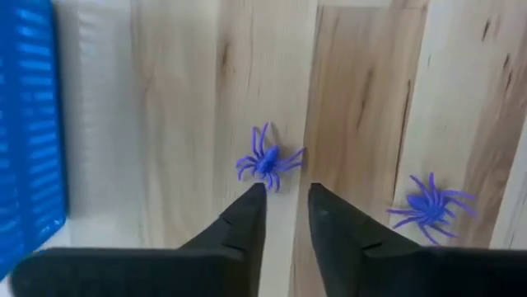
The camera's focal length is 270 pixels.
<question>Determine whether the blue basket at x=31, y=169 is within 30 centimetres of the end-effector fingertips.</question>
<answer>yep</answer>
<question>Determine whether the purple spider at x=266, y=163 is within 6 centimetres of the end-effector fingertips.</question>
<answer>yep</answer>
